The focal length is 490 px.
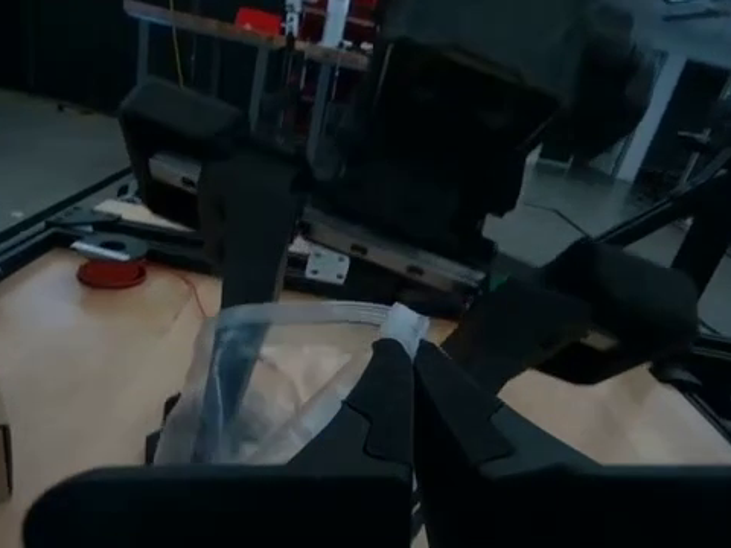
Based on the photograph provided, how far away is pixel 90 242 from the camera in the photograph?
20.00 inches

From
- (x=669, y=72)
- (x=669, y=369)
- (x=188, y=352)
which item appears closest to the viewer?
(x=188, y=352)

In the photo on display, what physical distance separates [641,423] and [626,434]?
0.04 m

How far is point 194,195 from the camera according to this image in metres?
0.18

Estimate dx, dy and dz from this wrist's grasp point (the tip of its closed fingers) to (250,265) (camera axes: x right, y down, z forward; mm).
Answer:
(-44, -22, 37)

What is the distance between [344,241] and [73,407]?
0.910 ft

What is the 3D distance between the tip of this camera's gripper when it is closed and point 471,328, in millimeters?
48

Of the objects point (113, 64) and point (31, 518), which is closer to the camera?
point (31, 518)

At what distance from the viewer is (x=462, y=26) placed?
12.0 cm

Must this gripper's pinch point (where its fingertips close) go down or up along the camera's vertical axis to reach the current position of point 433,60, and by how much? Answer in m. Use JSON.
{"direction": "up", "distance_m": 0.075}

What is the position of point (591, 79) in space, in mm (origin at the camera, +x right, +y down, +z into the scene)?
(57, -49, 125)

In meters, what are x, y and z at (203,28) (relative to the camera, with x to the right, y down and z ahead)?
(-0.768, -1.163, 2.324)

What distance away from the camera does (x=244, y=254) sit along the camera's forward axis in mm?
147

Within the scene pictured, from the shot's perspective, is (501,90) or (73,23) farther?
(73,23)

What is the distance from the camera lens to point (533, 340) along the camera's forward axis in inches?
5.90

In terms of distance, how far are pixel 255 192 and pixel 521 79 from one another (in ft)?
0.26

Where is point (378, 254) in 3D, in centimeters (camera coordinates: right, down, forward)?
(0.4, -0.7, 17.3)

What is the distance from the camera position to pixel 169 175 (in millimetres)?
164

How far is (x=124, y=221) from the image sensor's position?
0.61 meters

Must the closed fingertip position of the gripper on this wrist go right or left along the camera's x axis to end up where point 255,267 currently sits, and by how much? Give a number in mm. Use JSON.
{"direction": "left", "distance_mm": 43}

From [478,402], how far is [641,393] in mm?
551

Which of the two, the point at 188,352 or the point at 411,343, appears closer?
the point at 411,343

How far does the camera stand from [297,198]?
0.491 ft

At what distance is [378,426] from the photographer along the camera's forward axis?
6.7cm

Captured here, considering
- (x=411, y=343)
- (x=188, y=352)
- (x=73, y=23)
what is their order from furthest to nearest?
(x=73, y=23) > (x=188, y=352) > (x=411, y=343)

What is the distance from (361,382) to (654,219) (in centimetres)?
56.9

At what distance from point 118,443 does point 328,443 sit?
0.31m
